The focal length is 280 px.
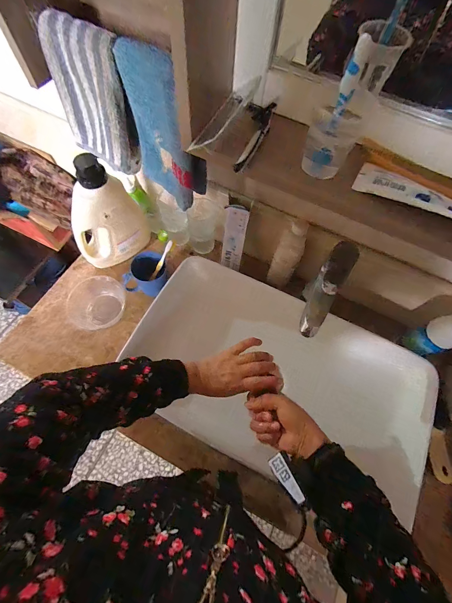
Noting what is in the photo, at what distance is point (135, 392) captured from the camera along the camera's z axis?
392 mm

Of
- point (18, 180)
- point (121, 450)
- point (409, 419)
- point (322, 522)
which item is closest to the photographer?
point (322, 522)

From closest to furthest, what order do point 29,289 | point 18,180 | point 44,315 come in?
1. point 44,315
2. point 18,180
3. point 29,289

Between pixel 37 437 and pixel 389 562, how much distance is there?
1.264 feet

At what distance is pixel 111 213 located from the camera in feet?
2.05

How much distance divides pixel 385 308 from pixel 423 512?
43.7cm

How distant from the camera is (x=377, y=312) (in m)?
0.75

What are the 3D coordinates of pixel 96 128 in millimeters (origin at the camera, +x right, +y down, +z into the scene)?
(-229, -305, 497)

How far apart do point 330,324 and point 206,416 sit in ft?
1.24

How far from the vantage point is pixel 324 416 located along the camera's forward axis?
0.65 m

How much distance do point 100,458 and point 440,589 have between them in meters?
1.23

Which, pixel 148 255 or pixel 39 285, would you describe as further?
pixel 39 285

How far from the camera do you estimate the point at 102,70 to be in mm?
405

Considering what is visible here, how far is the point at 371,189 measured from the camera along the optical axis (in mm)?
362

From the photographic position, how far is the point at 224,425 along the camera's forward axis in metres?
0.60

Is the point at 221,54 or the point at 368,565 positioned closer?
the point at 368,565

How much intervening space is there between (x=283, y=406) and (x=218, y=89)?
483mm

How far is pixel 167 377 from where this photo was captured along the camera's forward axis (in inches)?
16.75

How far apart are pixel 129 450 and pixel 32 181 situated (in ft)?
3.57

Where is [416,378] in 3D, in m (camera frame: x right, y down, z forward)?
(0.400, 0.162, 0.590)

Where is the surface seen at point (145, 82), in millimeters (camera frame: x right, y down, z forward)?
(-112, -307, 394)

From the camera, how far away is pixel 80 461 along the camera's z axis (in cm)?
116.2

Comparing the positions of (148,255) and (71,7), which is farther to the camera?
(148,255)
